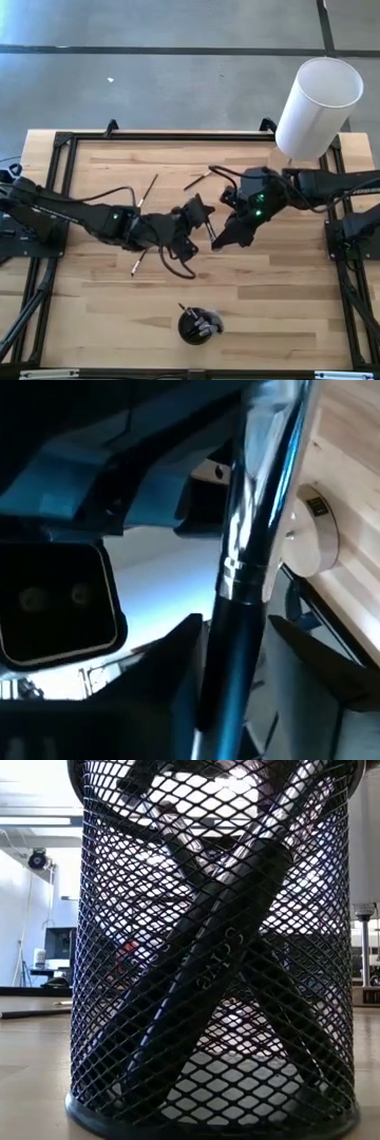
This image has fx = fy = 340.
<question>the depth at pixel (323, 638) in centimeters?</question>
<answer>roughly 56.8 centimetres</answer>
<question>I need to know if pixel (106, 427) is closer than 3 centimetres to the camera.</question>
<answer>no</answer>
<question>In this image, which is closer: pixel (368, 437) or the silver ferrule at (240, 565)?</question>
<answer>the silver ferrule at (240, 565)</answer>
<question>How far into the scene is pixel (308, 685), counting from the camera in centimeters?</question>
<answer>roughly 7.1 centimetres</answer>
